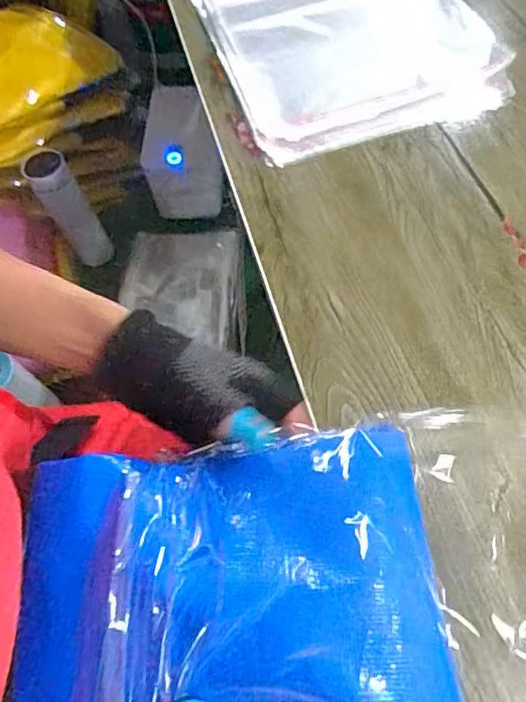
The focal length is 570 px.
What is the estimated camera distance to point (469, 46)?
58.3 cm

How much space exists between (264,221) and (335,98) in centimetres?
17.9

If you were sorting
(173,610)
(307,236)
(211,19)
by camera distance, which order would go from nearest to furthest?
(173,610)
(307,236)
(211,19)

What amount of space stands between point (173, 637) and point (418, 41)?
600 millimetres

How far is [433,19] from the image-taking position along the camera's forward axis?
24.03 inches

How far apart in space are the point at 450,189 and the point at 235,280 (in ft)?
1.90

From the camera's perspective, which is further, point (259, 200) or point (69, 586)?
point (259, 200)

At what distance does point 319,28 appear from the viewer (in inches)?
24.10

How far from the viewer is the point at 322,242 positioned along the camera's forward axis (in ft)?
1.62

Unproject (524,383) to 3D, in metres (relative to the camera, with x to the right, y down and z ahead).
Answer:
(0.198, 0.024, 0.415)

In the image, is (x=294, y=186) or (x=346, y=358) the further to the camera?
(x=294, y=186)

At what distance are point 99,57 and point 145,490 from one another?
81.8 cm

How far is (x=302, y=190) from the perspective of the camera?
52.3cm

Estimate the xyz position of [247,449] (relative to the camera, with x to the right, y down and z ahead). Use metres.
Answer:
(-0.007, 0.056, 0.341)

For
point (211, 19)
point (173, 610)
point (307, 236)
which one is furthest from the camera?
point (211, 19)

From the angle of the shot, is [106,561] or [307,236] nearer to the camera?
[106,561]

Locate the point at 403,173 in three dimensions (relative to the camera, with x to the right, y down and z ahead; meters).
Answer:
(0.133, -0.167, 0.517)

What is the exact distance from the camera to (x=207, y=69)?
1.958ft

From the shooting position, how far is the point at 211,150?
1004mm

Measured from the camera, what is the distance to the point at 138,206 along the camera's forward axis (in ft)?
3.70

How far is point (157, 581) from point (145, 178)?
0.90 meters

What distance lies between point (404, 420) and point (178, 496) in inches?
5.69

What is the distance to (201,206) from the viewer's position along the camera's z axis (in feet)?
3.50
